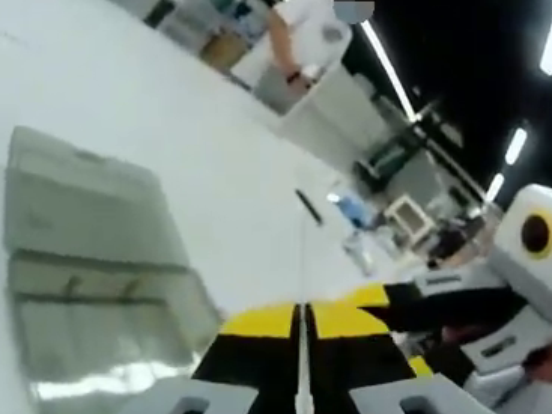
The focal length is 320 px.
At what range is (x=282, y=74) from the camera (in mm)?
1415

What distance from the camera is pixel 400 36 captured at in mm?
4012

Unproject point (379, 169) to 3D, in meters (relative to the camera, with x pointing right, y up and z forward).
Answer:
(0.723, 0.254, 2.145)

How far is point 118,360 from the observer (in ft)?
0.647

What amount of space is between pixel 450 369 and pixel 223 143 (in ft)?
2.126

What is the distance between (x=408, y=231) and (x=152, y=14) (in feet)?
8.794

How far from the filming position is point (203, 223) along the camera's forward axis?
1.382ft

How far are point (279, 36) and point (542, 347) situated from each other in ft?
4.941

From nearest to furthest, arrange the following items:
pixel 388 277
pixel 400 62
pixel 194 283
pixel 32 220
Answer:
1. pixel 32 220
2. pixel 194 283
3. pixel 388 277
4. pixel 400 62

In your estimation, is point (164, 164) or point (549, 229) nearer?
point (549, 229)

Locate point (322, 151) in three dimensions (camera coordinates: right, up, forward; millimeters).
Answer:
(221, 263, 1493)

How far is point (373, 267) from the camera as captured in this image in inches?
33.47

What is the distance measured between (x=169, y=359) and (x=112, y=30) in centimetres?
75.3

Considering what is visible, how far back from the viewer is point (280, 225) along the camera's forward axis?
0.610 metres

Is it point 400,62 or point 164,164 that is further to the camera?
point 400,62

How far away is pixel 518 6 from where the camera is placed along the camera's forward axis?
1790 mm

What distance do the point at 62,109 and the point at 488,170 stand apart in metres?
5.511

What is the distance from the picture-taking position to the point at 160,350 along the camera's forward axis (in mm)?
234

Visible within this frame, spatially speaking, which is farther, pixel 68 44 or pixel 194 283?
pixel 68 44

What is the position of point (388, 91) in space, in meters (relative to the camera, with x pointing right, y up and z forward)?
(1.925, 1.952, 4.974)

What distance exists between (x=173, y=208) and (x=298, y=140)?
99.5 centimetres

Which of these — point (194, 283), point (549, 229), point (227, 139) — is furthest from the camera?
point (227, 139)

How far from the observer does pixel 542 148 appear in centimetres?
303.2
